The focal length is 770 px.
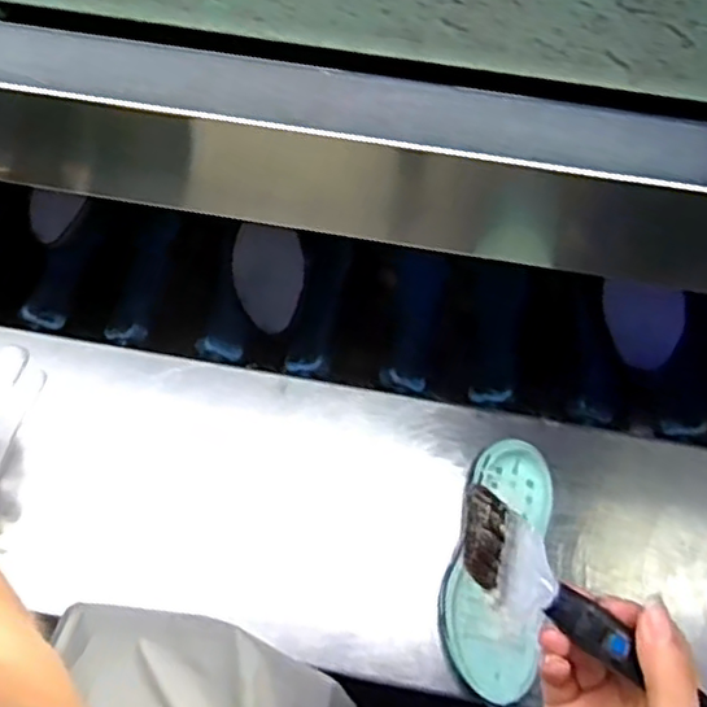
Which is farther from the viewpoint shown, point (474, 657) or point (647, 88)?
point (474, 657)

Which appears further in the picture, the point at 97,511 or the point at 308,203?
the point at 308,203

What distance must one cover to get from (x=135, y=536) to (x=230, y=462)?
4.15 inches

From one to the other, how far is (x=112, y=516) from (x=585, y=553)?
1.387 feet

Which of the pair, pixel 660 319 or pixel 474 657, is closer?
pixel 474 657

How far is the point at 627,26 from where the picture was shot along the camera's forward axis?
393mm

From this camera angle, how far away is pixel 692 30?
395 millimetres

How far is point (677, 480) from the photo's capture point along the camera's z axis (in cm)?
75.6

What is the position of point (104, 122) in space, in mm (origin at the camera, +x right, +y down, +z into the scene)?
(-269, -248, 789)

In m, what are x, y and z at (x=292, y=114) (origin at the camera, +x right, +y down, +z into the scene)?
(-0.029, -0.113, 0.353)

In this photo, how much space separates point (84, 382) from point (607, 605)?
1.674 ft

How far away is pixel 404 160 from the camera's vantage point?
0.740m

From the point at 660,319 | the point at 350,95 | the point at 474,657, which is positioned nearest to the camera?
the point at 350,95

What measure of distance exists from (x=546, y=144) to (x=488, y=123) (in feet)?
0.093

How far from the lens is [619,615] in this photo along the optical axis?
1.208 feet

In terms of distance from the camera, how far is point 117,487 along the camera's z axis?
715 millimetres

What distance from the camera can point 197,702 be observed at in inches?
19.26

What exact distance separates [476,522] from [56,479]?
0.473 meters

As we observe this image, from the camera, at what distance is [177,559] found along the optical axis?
2.326 feet

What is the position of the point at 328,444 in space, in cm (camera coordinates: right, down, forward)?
(-2.4, 7.9, 71.6)

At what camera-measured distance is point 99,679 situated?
484 millimetres

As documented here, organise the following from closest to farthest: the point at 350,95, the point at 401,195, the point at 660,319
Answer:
the point at 350,95
the point at 401,195
the point at 660,319

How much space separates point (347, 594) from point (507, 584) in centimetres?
34.7
